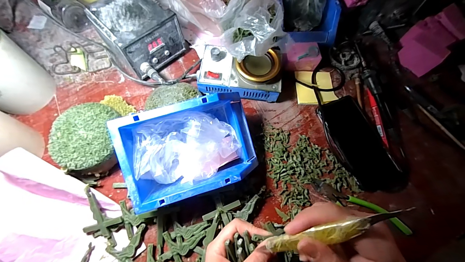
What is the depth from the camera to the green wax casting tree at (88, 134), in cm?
32.2
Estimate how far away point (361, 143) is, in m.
0.35
